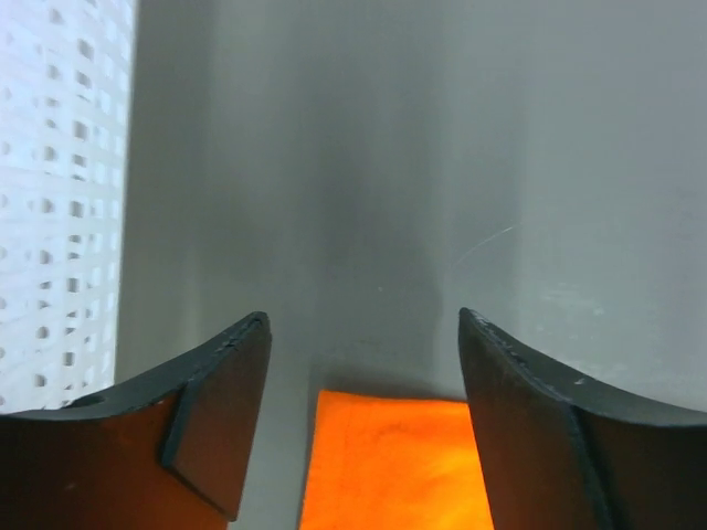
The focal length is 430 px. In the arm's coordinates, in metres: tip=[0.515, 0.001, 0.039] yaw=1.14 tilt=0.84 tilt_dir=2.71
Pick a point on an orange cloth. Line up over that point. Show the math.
Orange cloth: at (393, 466)
Going straight down, the gripper lands at: (362, 314)
Error right in the image ≈ 0.011 m
Error up in the image ≈ -0.061 m
Image right, in the arm's axes = (cos(yaw), sin(yaw)) = (cos(1.14), sin(1.14)) = (0.418, 0.909)
Image up, in the arm's axes = (-sin(yaw), cos(yaw)) = (-0.909, 0.418)
Move = error right * image right + error up * image up = 0.011 * (0.418, 0.909) + (-0.061) * (-0.909, 0.418) = (0.060, -0.015) m
Goal = tip + move = (0.515, 0.001) + (0.060, -0.015) = (0.575, -0.014) m
Length of the move = sqrt(0.060^2 + (-0.015)^2) = 0.062 m
Lined up to begin with (within 0.02 m)? 0.062 >= 0.02, so no
